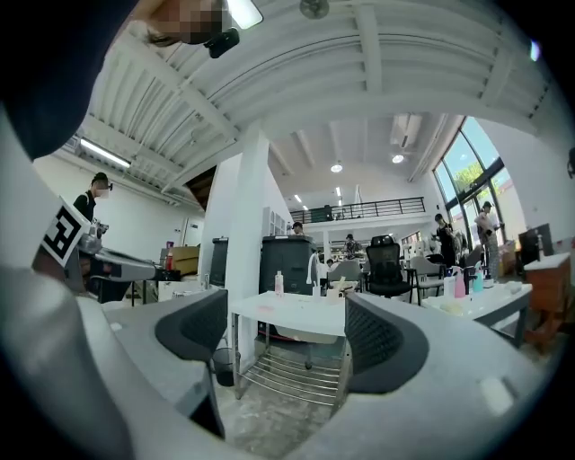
> Estimate the distance between the camera and the table seen at (x=287, y=315). (in cm) Digits only.
66
> Distance between point (x=165, y=177) and point (x=348, y=265) please
(in cm) Digits only.
417
> Tell me how far into the scene point (x=371, y=137) sits, measured from the camera. (in cm) Digits only.
434
